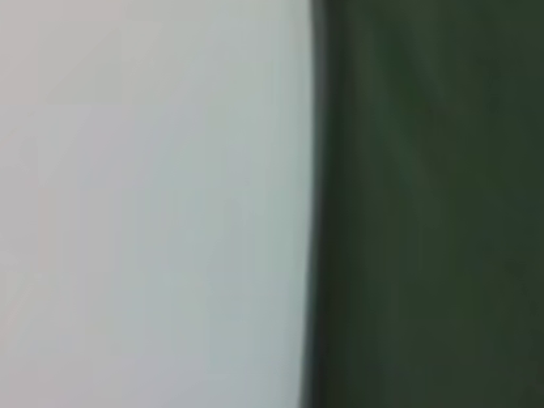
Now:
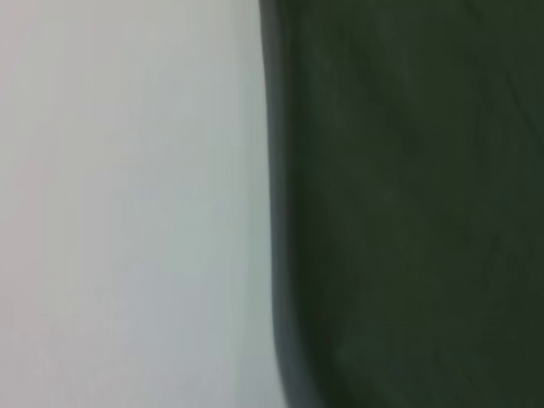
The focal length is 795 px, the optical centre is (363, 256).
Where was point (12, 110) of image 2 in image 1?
[111, 38]
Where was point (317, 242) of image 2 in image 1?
[348, 188]
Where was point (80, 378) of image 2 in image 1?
[155, 269]
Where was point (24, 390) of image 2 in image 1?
[111, 270]
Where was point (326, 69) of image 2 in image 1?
[362, 43]
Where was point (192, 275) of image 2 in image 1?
[246, 199]
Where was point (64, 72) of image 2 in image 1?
[153, 14]
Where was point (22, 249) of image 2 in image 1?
[115, 154]
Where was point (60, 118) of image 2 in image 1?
[149, 51]
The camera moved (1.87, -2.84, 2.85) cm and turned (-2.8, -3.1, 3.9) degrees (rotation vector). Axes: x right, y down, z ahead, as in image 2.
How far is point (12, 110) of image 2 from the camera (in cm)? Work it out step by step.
In image 1: (111, 38)
Lens distortion: small
Corrected for the turn = (111, 38) rotated by (2.8, 3.1, -3.9) degrees = (139, 16)
Parallax in x = 139 - 12 = 127 px
Pixels from centre = 139 - 363 = -224 px
Depth = (focal length * move right - pixels from centre * move ahead) / parallax = (795 * 1.87 - (-224) * 2.85) / 127 = (1486.65 - (-638.4)) / 127 = 2125.05 / 127 = 16.7 cm
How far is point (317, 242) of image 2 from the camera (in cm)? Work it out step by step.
In image 1: (348, 188)
Lens distortion: small
Corrected for the turn = (348, 188) rotated by (2.8, 3.1, -3.9) degrees = (385, 148)
Parallax in y = 148 - 242 = -94 px
Pixels from centre = 148 - 256 = -108 px
Depth = (focal length * move down - pixels from centre * move ahead) / parallax = (795 * (-2.84) - (-108) * 2.85) / (-94) = (-2257.8 - (-307.8)) / (-94) = -1950 / (-94) = 20.7 cm
